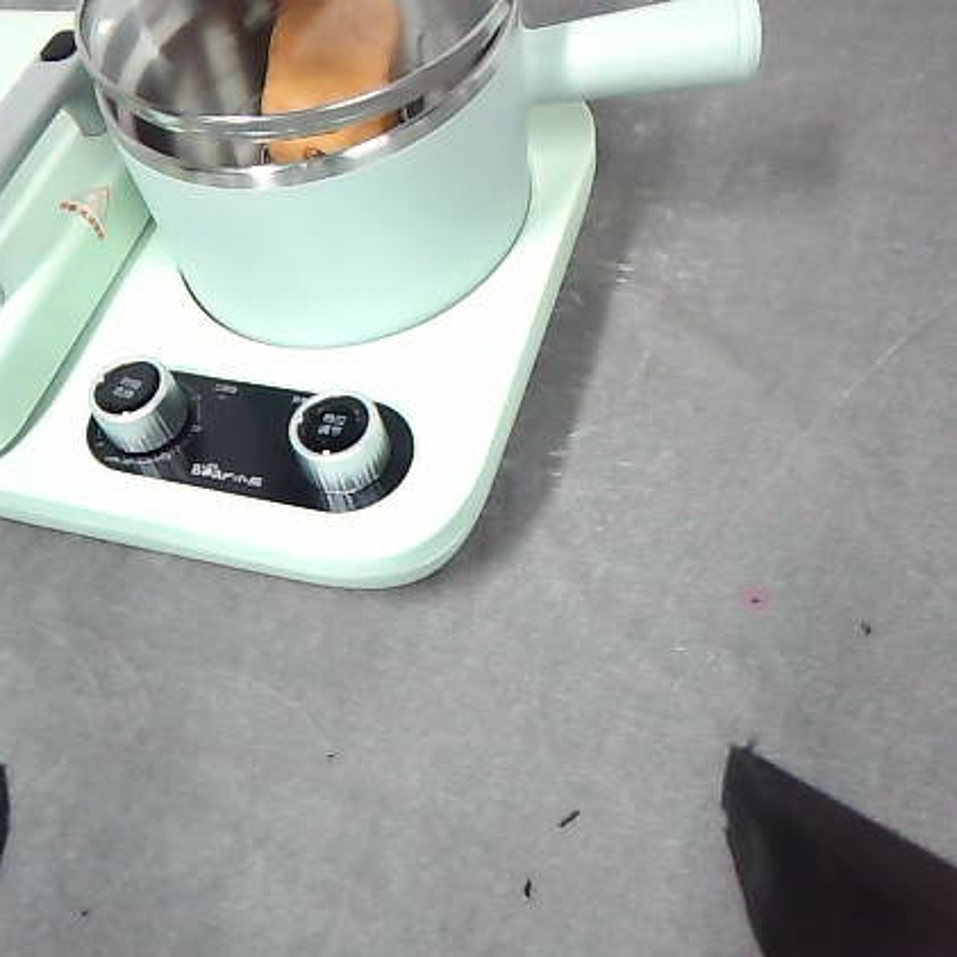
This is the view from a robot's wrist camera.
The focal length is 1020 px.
In which direction and by how much should the end effector translate sideways to align with the potato located at x=339, y=69, in cm?
Answer: left: 0.8
Estimate how far the steamer located at x=346, y=217 sits to the left or right of the gripper tips. Answer in cm.
Answer: left: 0.5
What is the distance between the camera and the potato located at x=339, y=69, in cm?
Answer: 36.6
